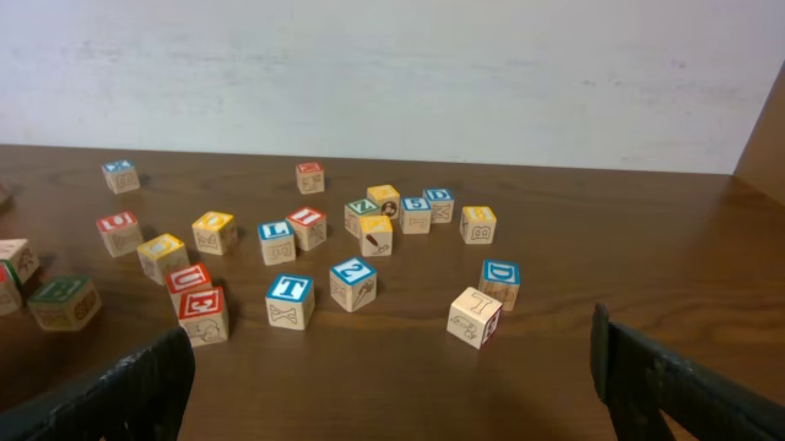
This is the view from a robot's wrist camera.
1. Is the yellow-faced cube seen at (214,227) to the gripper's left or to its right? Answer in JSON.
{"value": "left"}
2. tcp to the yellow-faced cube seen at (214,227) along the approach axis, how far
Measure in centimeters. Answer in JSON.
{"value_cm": 27}
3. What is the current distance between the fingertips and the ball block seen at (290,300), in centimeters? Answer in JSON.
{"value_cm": 22}
